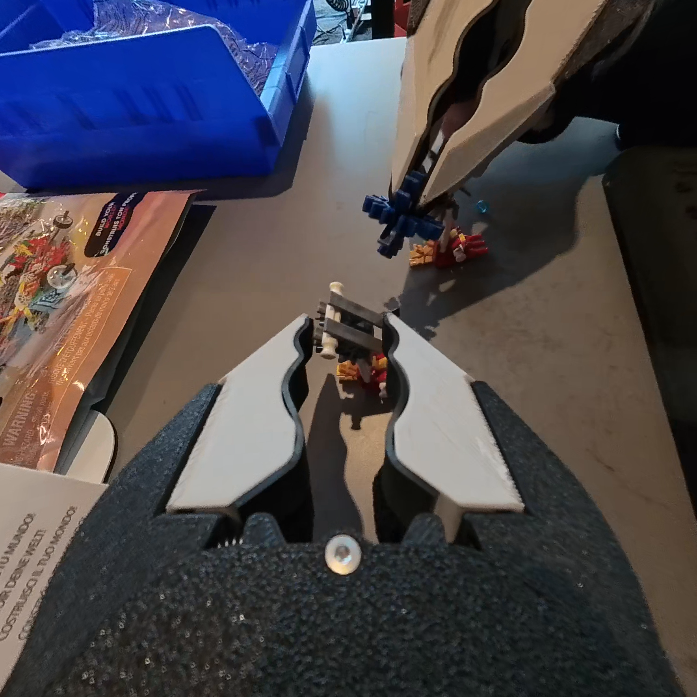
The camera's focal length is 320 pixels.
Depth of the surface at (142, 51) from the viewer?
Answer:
The surface at (142, 51) sits about 0.200m away.
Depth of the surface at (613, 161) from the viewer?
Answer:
The surface at (613, 161) sits about 0.223m away.
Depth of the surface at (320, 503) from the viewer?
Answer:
The surface at (320, 503) sits about 0.161m away.
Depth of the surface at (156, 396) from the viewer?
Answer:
The surface at (156, 396) sits about 0.201m away.
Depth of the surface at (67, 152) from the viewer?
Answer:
The surface at (67, 152) sits about 0.278m away.
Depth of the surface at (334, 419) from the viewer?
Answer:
The surface at (334, 419) sits about 0.180m away.
